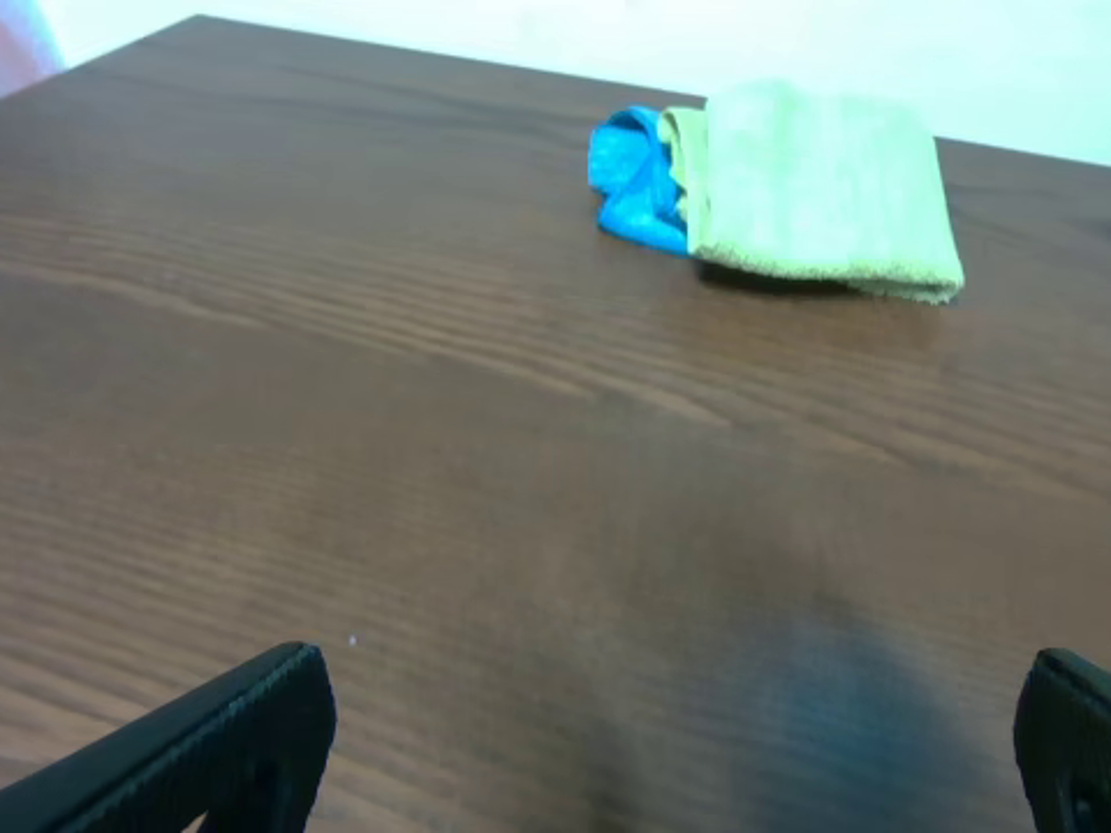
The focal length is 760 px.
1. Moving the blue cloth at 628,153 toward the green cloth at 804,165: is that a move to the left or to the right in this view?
Right
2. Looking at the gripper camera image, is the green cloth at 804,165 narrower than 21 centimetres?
Yes
